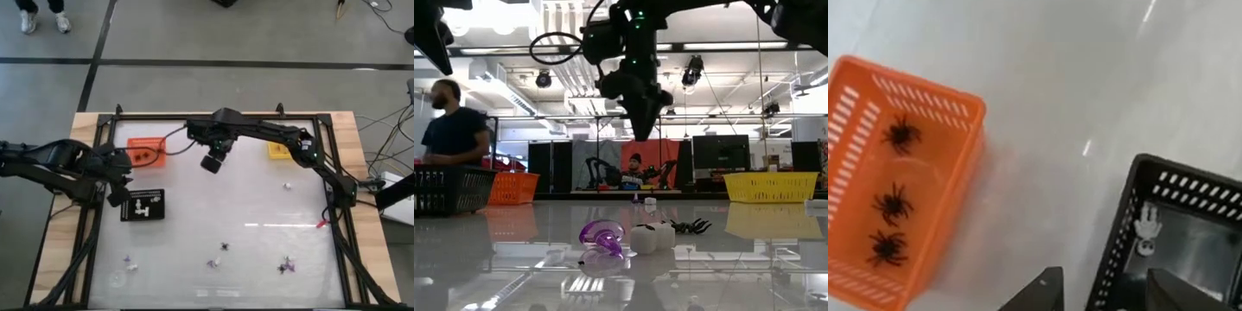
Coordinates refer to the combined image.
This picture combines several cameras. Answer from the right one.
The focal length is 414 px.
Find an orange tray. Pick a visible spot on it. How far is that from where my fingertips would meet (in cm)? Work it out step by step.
Where the fingertips would meet: pixel (1106, 286), depth: about 11.0 cm
Orange tray: pixel (848, 190), depth: about 31.6 cm
Ahead = object depth - fingertip depth = 31.6 - 11.0 = 20.6 cm
Right of the fingertips: about -17.9 cm
Down from the fingertips: about -3.7 cm
Distance = sqrt(ahead^2 + right^2 + down^2) = sqrt(20.6^2 + (-17.9)^2 + (-3.7)^2) = 27.5 cm
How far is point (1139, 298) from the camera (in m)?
0.29
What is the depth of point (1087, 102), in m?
0.32
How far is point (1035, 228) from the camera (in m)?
0.31
